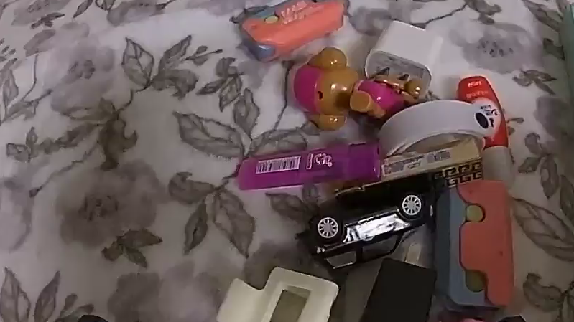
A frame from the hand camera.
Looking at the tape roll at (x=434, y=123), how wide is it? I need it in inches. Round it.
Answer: 1 inch.
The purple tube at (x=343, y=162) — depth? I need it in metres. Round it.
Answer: 0.22 metres.
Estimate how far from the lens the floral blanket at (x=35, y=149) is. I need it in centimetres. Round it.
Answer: 28 centimetres.
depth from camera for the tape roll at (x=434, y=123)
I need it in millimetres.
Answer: 215 millimetres.
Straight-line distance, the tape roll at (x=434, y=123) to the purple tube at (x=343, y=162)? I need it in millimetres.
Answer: 51 millimetres.
